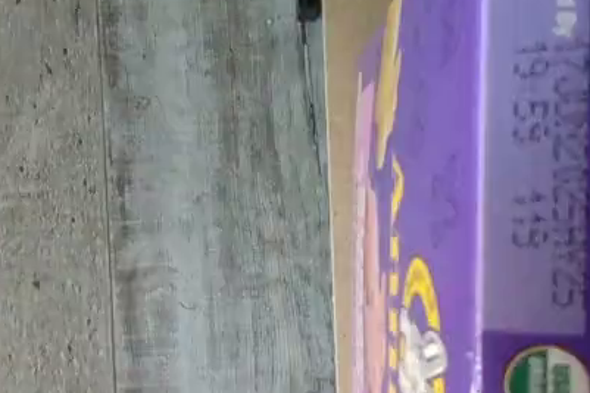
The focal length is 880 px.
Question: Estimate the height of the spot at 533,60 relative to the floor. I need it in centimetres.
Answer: 27.5

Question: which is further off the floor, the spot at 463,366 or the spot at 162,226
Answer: spot at 463,366

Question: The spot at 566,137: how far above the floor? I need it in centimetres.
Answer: 27.5

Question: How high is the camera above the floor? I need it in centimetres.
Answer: 37.8

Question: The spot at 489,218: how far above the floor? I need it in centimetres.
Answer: 27.4

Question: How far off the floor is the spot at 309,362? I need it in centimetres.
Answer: 0.0

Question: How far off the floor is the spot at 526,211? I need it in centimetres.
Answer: 27.4

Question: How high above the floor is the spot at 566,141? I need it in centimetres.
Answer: 27.5

